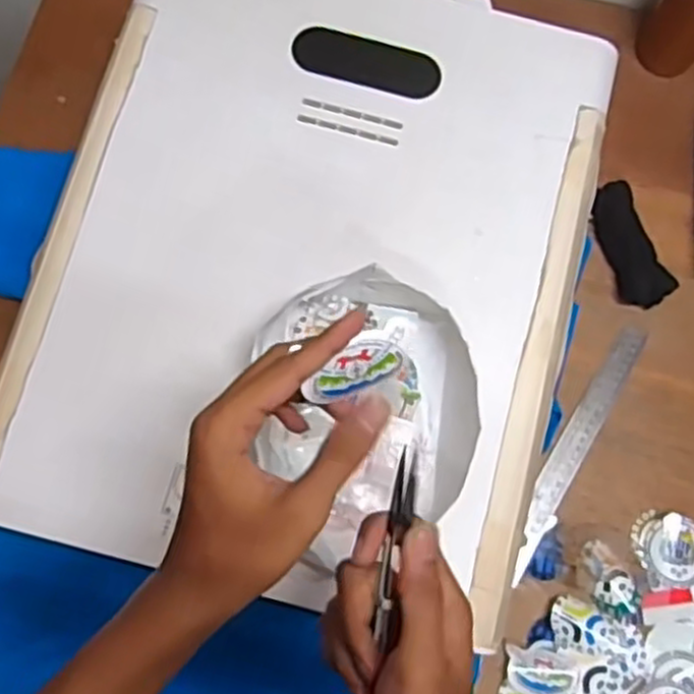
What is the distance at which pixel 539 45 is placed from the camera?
635 millimetres

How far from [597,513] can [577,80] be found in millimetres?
386

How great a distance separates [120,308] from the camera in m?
0.582

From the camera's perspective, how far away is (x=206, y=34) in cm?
62.3

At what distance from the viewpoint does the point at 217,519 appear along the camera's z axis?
356mm

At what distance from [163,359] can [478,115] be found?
317 mm

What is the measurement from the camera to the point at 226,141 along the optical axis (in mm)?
610

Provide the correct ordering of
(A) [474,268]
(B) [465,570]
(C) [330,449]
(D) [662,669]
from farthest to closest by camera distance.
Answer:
(D) [662,669], (A) [474,268], (B) [465,570], (C) [330,449]

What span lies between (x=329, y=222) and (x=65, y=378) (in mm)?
232

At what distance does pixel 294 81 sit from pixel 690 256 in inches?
17.33

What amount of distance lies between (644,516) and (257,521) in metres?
0.498

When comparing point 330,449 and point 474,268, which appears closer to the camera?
point 330,449

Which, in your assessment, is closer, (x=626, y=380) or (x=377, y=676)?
(x=377, y=676)

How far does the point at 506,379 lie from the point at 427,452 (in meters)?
0.082

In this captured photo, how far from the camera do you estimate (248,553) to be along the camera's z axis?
0.357 m

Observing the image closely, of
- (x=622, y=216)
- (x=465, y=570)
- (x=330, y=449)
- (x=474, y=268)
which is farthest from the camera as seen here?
(x=622, y=216)

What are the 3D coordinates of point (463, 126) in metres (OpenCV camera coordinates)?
(0.093, -0.177, 0.618)

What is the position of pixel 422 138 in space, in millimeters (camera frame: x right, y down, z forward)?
(60, -166, 613)

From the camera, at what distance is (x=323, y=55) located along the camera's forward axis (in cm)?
62.8

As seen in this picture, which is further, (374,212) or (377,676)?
(374,212)

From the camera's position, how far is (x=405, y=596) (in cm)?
35.9

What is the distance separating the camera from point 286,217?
0.607 metres

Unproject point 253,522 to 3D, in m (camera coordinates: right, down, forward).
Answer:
(-0.044, 0.082, 0.357)
